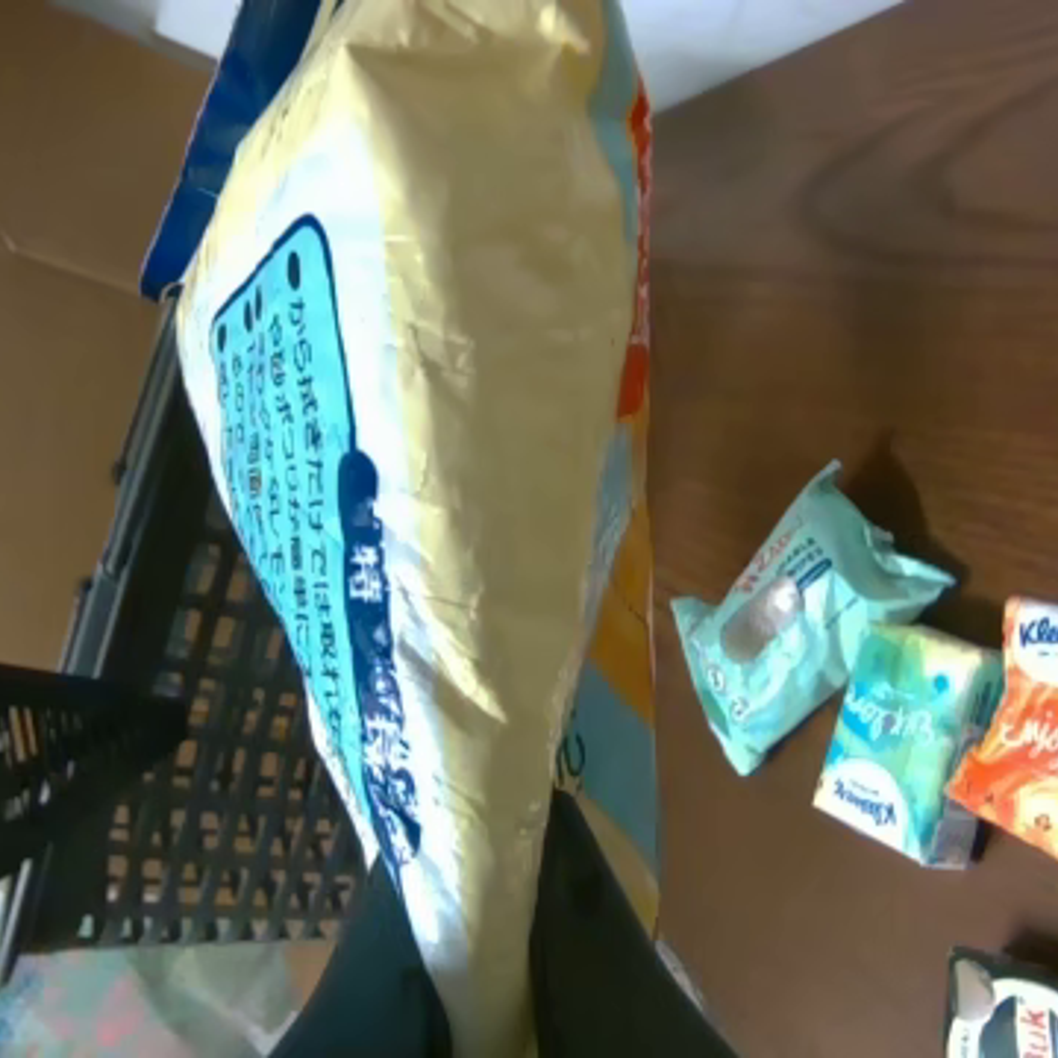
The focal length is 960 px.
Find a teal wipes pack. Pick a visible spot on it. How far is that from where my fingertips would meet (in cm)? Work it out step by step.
Where the fingertips would meet: pixel (456, 875), depth ~ 9.5 cm
Teal wipes pack: pixel (830, 586), depth ~ 36.9 cm
Forward = object depth - fingertip depth = 36.9 - 9.5 = 27.4 cm
Right of the fingertips ~ 14.4 cm
Down from the fingertips ~ -1.1 cm
Straight-line distance = sqrt(forward**2 + right**2 + down**2) = sqrt(27.4**2 + 14.4**2 + (-1.1)**2) = 31.0 cm
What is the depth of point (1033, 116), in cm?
37.9
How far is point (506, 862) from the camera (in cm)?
6.4
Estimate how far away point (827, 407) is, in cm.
44.3
